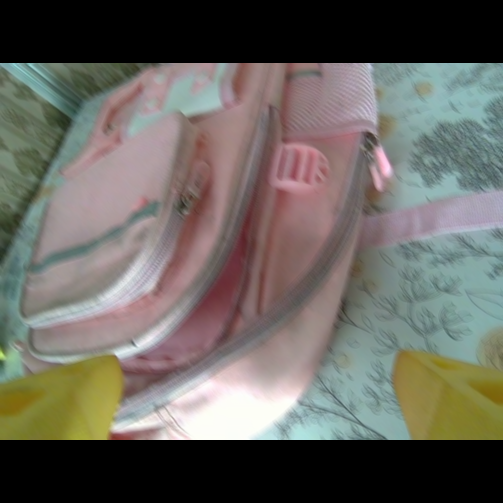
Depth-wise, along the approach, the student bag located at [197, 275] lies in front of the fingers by 3.2 inches.
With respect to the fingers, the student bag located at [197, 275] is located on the left.
